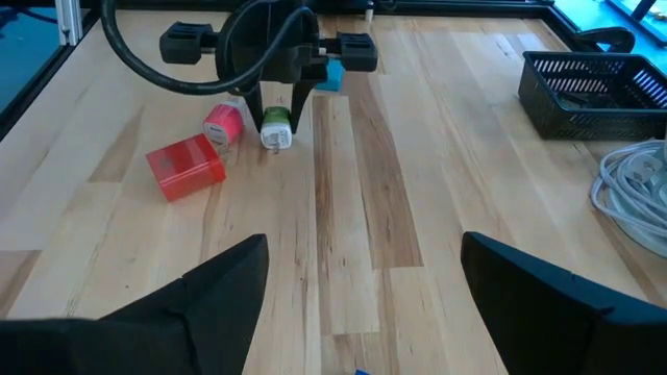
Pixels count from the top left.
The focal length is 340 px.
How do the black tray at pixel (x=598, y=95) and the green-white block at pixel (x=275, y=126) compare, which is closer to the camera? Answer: green-white block
